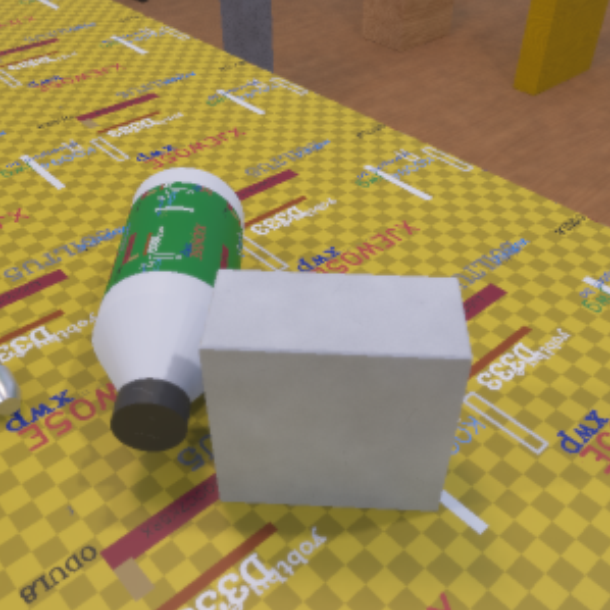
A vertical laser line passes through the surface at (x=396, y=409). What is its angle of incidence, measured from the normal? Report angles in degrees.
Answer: 90°.
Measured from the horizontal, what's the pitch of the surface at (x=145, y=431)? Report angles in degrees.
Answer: 90°.
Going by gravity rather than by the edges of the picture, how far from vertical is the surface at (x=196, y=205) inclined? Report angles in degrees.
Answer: 69°.
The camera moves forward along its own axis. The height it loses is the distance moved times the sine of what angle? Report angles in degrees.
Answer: 40°.
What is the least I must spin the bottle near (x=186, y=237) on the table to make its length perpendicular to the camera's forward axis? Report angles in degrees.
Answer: 89°.
